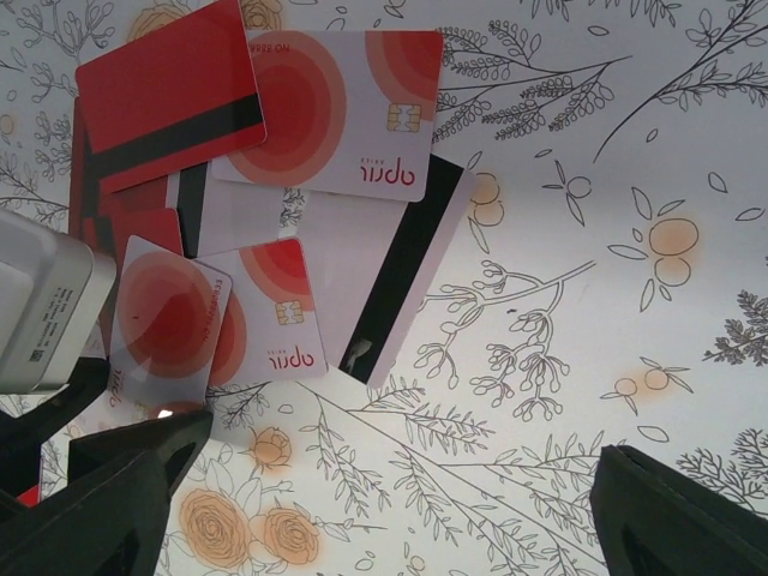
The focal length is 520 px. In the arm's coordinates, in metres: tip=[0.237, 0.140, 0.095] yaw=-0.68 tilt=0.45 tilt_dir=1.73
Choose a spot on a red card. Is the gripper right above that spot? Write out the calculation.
Red card: at (168, 96)
Spot straight below the gripper: (475, 355)
Gap right in the image ≈ -0.120 m
Gap up in the image ≈ 0.096 m
Image right, in the arm's axes = (cos(yaw), sin(yaw)) = (cos(-0.68), sin(-0.68)) = (0.778, -0.629)
Image up, in the arm's axes = (-sin(yaw), cos(yaw)) = (0.629, 0.778)
Move = gap right × image right + gap up × image up = -0.120 × (0.778, -0.629) + 0.096 × (0.629, 0.778) = (-0.033, 0.150) m
New position = tip + move = (0.237, 0.140) + (-0.033, 0.150) = (0.204, 0.290) m
Length of the move = √((-0.033)² + 0.150²) = 0.154 m
Lined up (within 0.02 m)? 0.154 ≥ 0.02, so no
